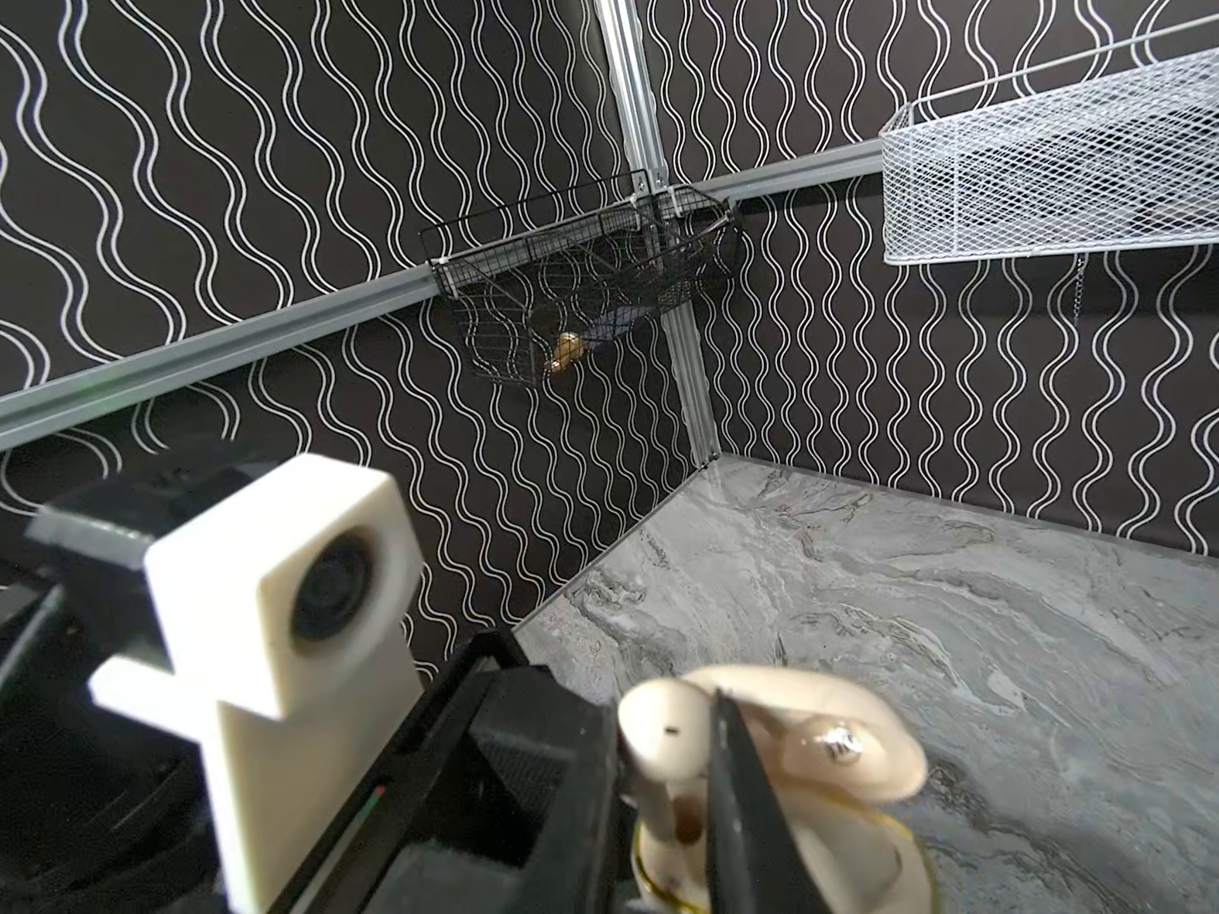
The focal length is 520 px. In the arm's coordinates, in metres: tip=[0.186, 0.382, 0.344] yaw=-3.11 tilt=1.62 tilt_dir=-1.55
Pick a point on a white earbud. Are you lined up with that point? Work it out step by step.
White earbud: at (662, 729)
Spot straight below the gripper: (656, 733)
Offset right in the picture ≈ 0.004 m
Offset up in the picture ≈ -0.008 m
Picture right, in the arm's axes = (cos(yaw), sin(yaw)) = (cos(-3.11), sin(-3.11)) = (-1.000, -0.032)
Picture up, in the arm's axes = (-sin(yaw), cos(yaw)) = (0.032, -1.000)
Move = offset right × picture right + offset up × picture up = 0.004 × (-1.000, -0.032) + (-0.008) × (0.032, -1.000) = (-0.004, 0.008) m
Goal = tip + move = (0.186, 0.382) + (-0.004, 0.008) = (0.182, 0.390) m
Length of the move = √((-0.004)² + 0.008²) = 0.009 m
Lined up (within 0.02 m)? 0.009 < 0.02, so yes
